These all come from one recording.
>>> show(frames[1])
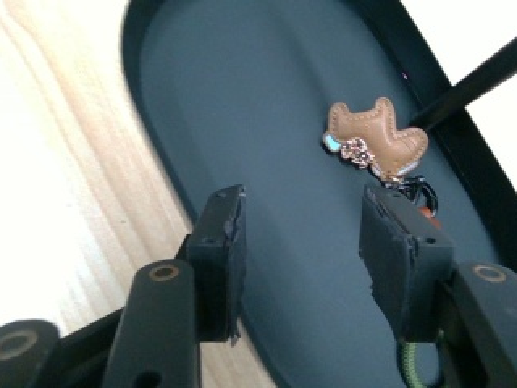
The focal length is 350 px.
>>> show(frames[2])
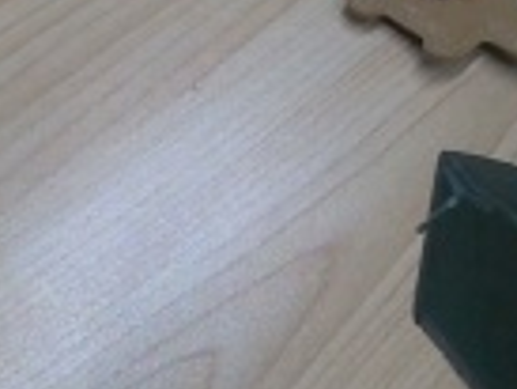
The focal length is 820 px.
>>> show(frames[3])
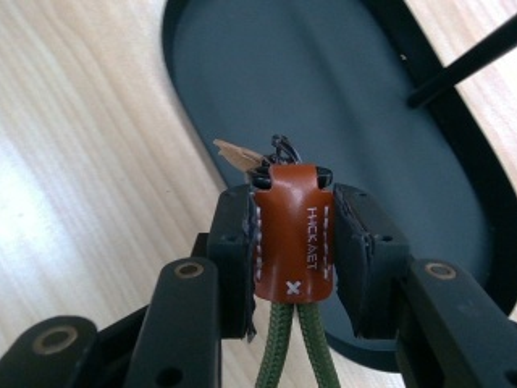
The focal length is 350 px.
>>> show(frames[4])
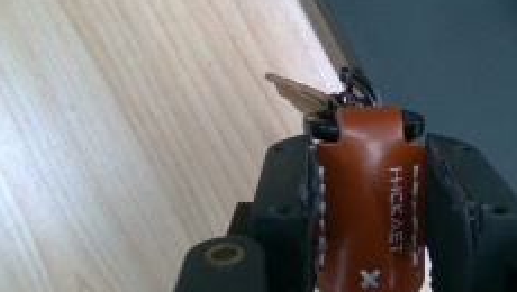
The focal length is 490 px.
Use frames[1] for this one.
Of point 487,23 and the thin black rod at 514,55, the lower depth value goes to the thin black rod at 514,55.
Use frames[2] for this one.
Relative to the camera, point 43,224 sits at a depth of 7.0 inches.
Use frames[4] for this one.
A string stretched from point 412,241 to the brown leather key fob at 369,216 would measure 0.4 inches.
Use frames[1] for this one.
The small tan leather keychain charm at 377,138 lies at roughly 7.6 inches from the camera.
